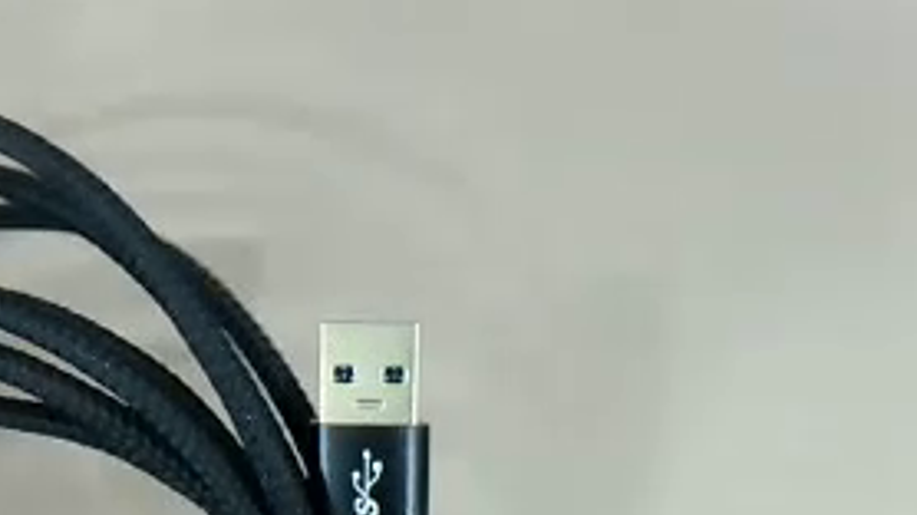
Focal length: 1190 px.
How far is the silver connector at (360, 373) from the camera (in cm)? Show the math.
True span ≈ 1.1 cm
Edge pixels: (321, 373), (417, 373)
Span in pixels = 417 − 321 = 96 px
Depth = focal length × true span / span in pixels = 1190 × 1.1 / 96 = 13.6 cm
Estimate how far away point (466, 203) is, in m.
0.196
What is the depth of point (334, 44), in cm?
19.2
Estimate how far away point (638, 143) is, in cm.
19.5
